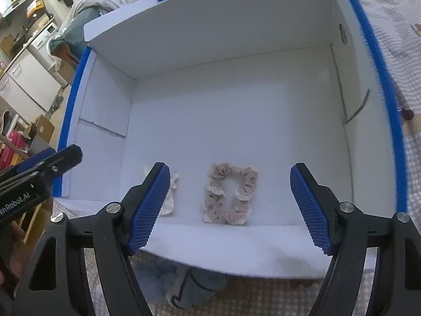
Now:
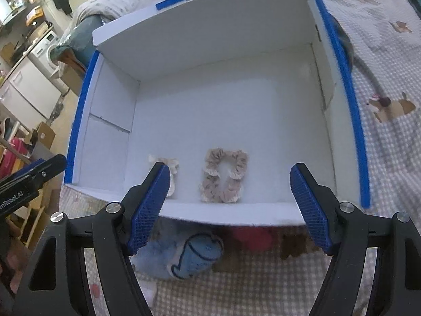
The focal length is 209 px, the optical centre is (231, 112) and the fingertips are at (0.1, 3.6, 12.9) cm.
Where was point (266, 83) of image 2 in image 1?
[279, 87]
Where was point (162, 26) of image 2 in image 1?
[162, 18]
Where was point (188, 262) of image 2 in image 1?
[189, 292]
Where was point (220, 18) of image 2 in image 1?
[230, 12]
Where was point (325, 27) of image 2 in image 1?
[360, 25]
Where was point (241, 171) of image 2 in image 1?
[250, 191]
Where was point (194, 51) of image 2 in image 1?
[198, 48]
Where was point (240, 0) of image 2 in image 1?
out of view
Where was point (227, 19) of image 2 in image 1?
[237, 13]
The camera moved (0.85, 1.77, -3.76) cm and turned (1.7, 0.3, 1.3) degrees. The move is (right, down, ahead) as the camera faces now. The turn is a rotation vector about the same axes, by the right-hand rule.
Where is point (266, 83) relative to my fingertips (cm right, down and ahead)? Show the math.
Match in image 1: (279, 87)
Lens distortion: too large to triangulate
Depth by eye: about 28.6 cm
Right of the camera = (x - centre x) * depth / focal length = (266 - 231) * 28.6 / 209 = 4.8 cm
Down from the camera = (y - centre y) * depth / focal length = (83 - 112) * 28.6 / 209 = -4.0 cm
Offset = (right, down, depth) - fingertips = (4.8, -4.0, 28.6) - (0.1, 3.6, 12.9) = (4.7, -7.6, 15.7) cm
If I closed now, would that point be between the fingertips? no
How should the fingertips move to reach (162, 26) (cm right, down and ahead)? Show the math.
Match in image 1: (162, 18)
Lens distortion: too large to triangulate
Depth by eye: about 25.7 cm
Right of the camera: about -9.4 cm
Down from the camera: about -11.8 cm
Offset = (right, down, depth) - fingertips = (-9.4, -11.8, 25.7) - (0.1, 3.6, 12.9) = (-9.5, -15.4, 12.8) cm
If I closed now, would that point be between the fingertips? no
